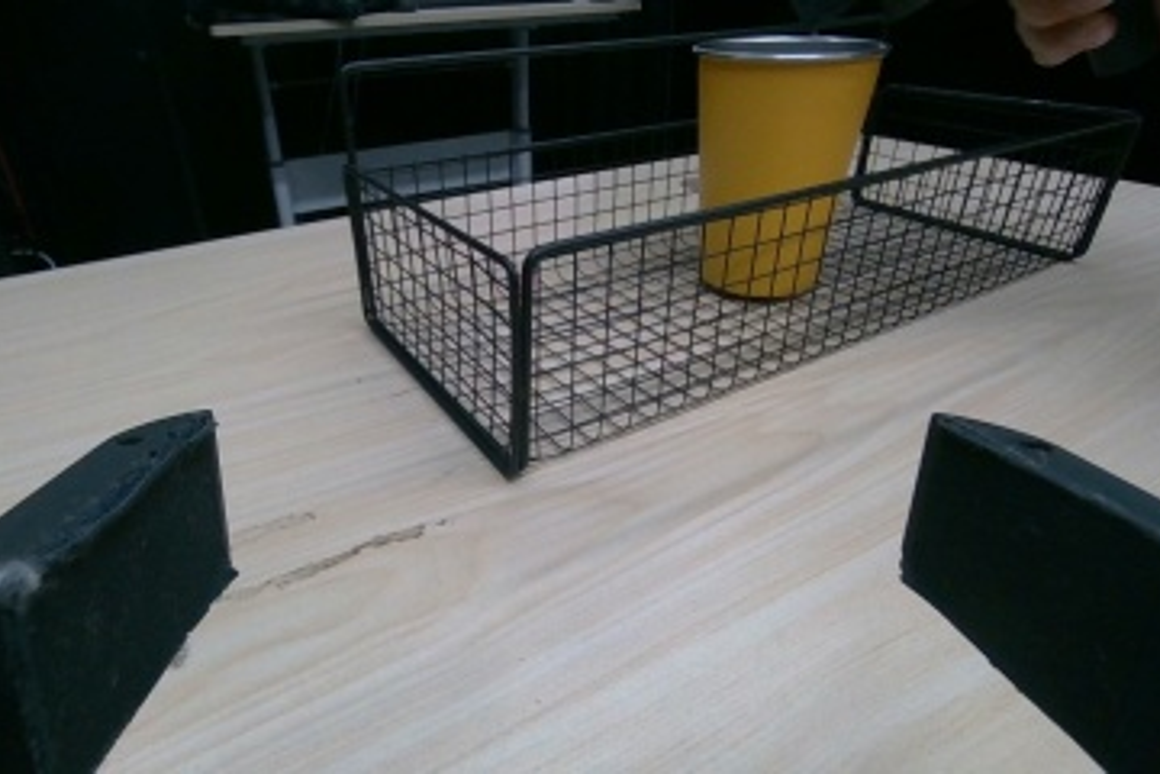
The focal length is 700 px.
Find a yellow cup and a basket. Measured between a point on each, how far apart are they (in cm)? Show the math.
Yellow cup: at (784, 85), depth ≈ 29.2 cm
Basket: at (552, 369), depth ≈ 28.5 cm
Offset across the image ≈ 15.5 cm
Depth offset = 29.2 − 28.5 = 0.7 cm
Straight-line distance = √(offset across the image² + depth offset²) = √(15.5² + 0.7²) = 15.5 cm
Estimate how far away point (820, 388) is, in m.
0.281
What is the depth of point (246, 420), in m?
0.278
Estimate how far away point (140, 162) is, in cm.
157.4
